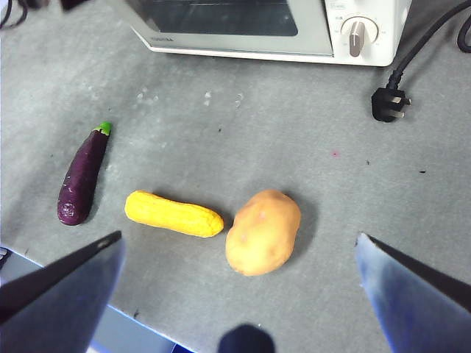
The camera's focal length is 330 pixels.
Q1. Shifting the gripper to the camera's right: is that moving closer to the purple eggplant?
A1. No

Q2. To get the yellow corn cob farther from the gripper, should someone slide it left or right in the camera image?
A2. Left

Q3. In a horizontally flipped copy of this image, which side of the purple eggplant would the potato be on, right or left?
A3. Left

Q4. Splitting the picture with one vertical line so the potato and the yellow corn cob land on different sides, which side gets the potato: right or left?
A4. Right

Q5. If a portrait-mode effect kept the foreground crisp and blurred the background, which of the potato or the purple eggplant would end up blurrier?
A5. The purple eggplant

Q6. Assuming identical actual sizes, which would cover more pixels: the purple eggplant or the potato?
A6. The potato

